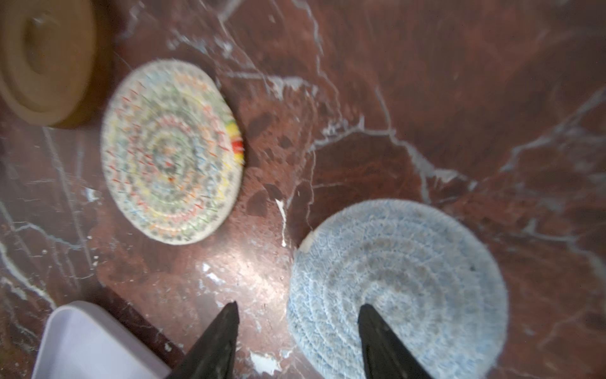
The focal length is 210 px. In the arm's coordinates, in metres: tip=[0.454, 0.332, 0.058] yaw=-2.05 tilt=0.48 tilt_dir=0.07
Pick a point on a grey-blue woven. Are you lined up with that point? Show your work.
Grey-blue woven: at (392, 255)
Spot straight below the gripper: (305, 283)
Offset right in the picture ≈ 0.044 m
Offset up in the picture ≈ 0.019 m
Picture right, in the arm's axes = (cos(yaw), sin(yaw)) = (cos(-2.05), sin(-2.05)) = (-0.461, -0.887)
Picture up, in the arm's axes = (-sin(yaw), cos(yaw)) = (0.887, -0.461)
Move = offset right × picture right + offset up × picture up = 0.044 × (-0.461, -0.887) + 0.019 × (0.887, -0.461) = (-0.003, -0.048) m
Goal = tip + move = (0.454, 0.332) + (-0.003, -0.048) = (0.451, 0.284) m
Distance to move = √((-0.003)² + (-0.048)²) = 0.048 m
Lined up (within 0.02 m)? 0.048 ≥ 0.02, so no
